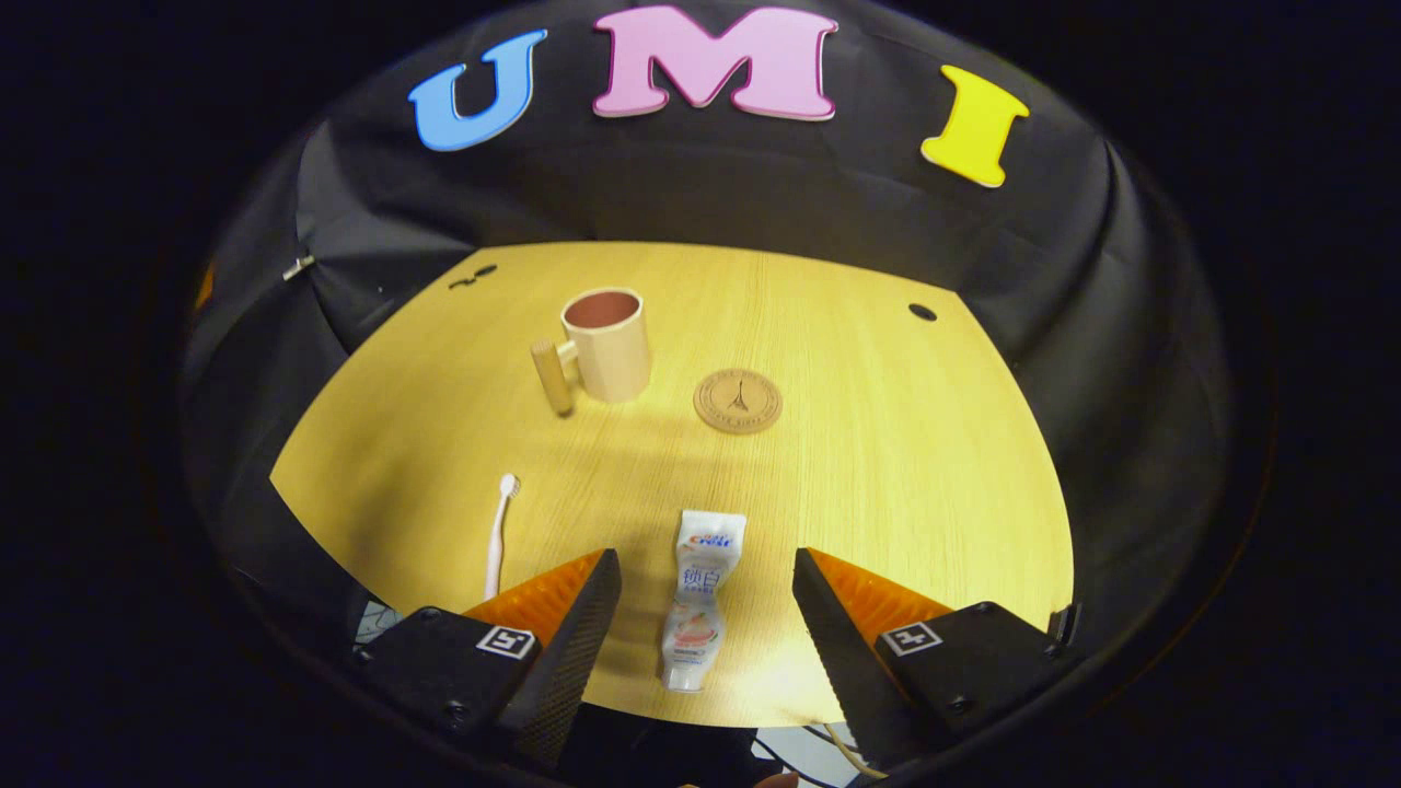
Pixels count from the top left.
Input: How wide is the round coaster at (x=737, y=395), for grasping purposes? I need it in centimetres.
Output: 8.7 centimetres
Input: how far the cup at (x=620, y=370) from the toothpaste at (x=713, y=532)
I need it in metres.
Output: 0.183 metres
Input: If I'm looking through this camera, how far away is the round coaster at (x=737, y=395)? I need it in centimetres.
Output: 34.8 centimetres
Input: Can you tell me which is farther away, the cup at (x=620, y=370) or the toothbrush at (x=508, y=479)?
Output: The cup
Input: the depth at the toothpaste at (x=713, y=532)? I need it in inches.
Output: 9.4 inches
